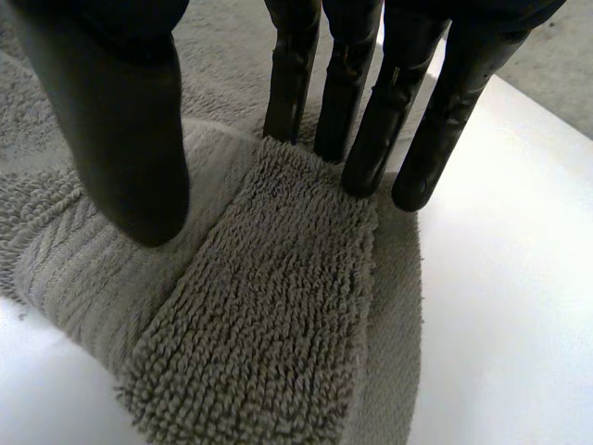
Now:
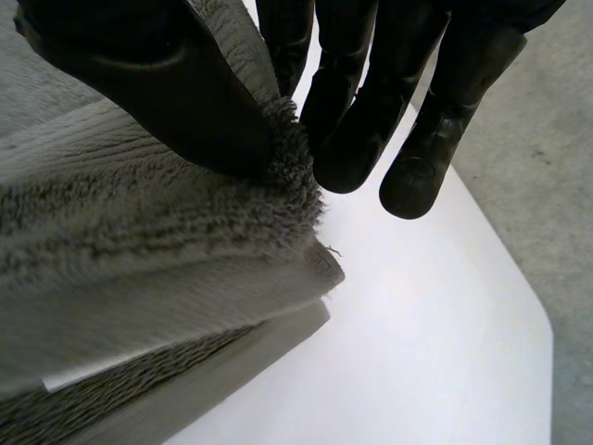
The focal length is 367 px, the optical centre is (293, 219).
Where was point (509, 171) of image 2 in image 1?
out of view
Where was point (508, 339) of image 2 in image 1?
out of view
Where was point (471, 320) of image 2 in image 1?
out of view
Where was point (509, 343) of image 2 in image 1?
out of view
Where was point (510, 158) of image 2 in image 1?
out of view
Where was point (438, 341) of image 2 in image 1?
out of view
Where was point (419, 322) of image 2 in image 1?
out of view
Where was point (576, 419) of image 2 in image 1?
out of view
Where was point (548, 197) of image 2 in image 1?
out of view
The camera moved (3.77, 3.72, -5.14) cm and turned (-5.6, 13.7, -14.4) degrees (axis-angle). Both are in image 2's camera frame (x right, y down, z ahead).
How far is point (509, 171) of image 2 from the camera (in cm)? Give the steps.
Match in image 1: out of view, so can't triangulate
Depth by eye ≈ 54.3 cm
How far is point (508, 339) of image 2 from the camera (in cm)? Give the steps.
Match in image 1: out of view, so can't triangulate
Depth by eye ≈ 41.3 cm
